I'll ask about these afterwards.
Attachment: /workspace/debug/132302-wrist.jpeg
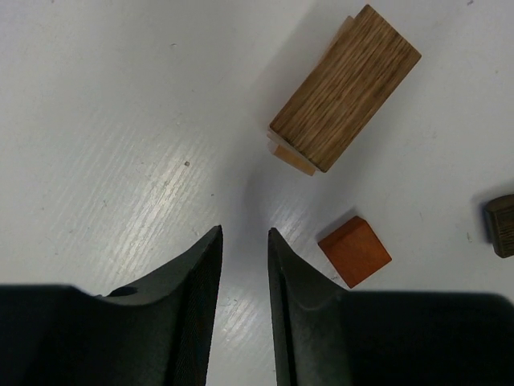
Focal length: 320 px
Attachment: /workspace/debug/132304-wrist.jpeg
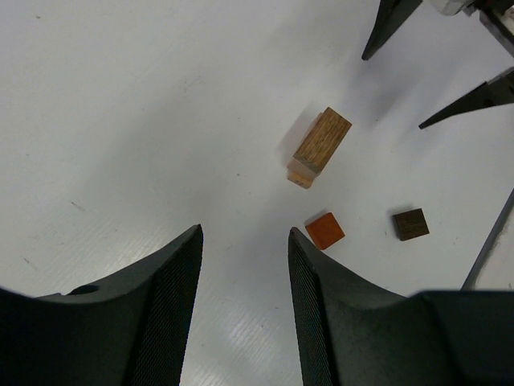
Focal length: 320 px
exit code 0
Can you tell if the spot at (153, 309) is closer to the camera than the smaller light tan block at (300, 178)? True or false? true
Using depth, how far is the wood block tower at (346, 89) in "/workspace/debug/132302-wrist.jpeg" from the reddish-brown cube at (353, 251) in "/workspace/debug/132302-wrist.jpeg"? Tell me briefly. Looks like 95mm.
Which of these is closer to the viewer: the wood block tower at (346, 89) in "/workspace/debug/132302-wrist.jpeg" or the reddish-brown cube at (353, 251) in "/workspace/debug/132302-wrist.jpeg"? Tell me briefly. Looks like the wood block tower.
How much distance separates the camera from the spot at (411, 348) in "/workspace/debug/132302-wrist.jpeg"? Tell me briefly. About 30mm from the camera.
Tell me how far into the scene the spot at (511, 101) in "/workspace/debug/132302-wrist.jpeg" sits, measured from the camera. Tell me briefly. Close to 183mm.
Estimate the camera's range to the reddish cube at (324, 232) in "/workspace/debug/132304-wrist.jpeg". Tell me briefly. Depth: 327mm.
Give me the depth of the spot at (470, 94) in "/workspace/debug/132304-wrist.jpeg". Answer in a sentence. That's 232mm.
